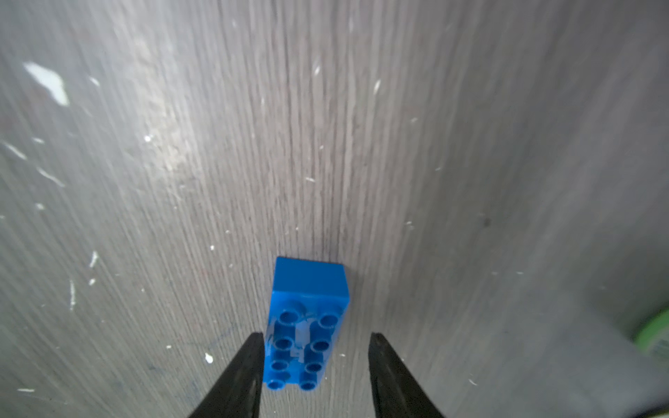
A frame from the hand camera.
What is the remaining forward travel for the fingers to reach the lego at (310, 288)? roughly 0.8 cm
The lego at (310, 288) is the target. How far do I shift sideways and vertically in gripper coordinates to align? left 0.7 cm / up 2.0 cm
